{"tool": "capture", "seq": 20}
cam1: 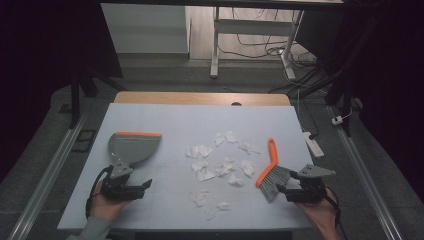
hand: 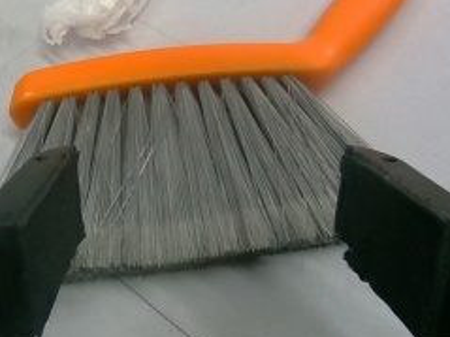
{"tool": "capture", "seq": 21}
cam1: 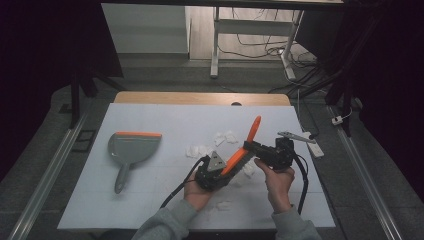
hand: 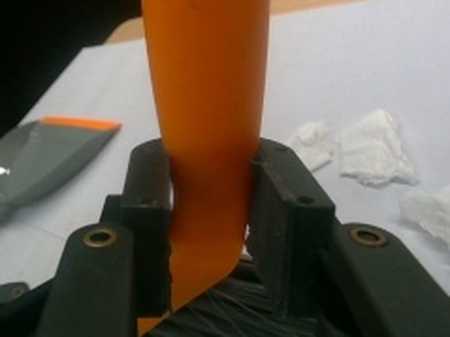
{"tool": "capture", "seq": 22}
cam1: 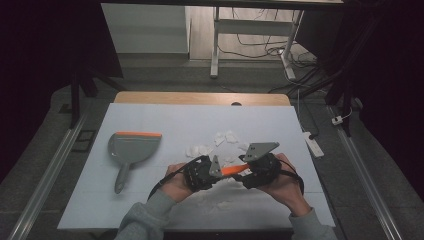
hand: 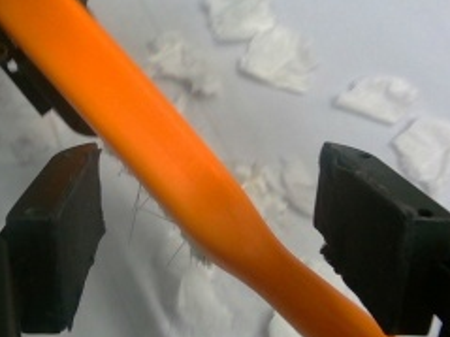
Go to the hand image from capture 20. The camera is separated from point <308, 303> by 5 inches.
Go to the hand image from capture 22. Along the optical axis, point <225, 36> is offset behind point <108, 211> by 3 inches.
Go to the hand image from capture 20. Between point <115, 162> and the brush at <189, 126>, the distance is 1 inch.
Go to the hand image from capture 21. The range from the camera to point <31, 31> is 28 inches.
